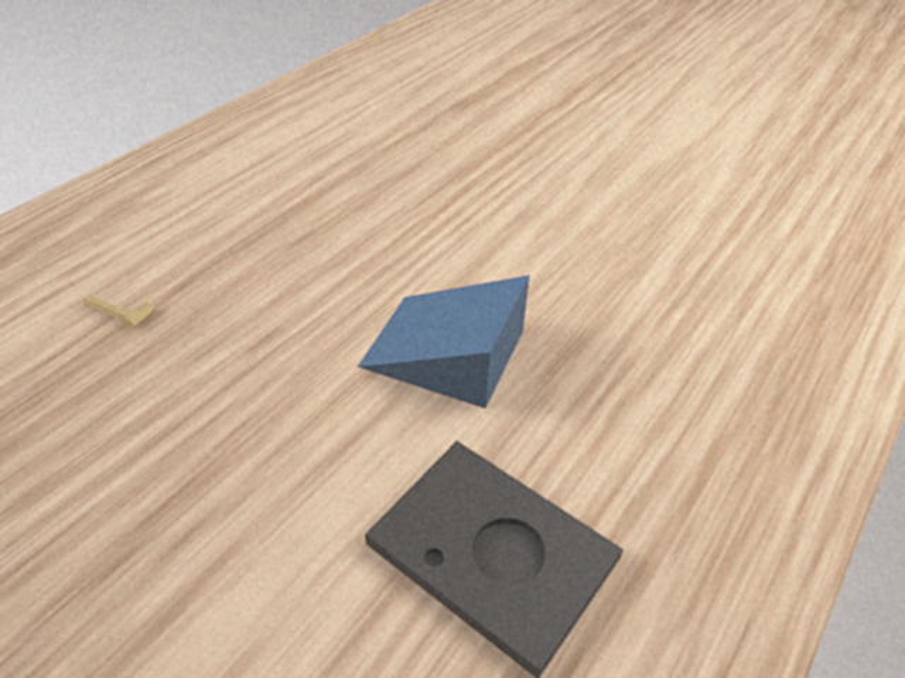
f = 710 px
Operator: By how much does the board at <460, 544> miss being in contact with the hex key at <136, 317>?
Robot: roughly 22.1 cm
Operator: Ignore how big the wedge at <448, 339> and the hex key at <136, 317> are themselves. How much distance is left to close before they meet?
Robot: roughly 14.6 cm
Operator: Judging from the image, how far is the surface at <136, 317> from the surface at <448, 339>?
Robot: roughly 20.9 cm
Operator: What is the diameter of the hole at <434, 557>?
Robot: roughly 1.0 cm
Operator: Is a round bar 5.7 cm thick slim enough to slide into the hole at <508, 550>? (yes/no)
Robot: no
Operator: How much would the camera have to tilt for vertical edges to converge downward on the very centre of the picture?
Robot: roughly 44 degrees
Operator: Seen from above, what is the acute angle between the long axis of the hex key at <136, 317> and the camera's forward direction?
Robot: roughly 65 degrees
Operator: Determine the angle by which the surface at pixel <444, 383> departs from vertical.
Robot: roughly 0 degrees
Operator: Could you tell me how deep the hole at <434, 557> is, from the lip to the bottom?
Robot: roughly 0.5 cm
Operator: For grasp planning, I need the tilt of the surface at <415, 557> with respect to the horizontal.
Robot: roughly 0 degrees
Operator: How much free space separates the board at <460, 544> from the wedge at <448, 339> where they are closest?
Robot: roughly 3.5 cm
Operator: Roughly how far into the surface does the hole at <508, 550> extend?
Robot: roughly 0.6 cm
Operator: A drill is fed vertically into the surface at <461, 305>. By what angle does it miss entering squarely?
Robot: roughly 30 degrees
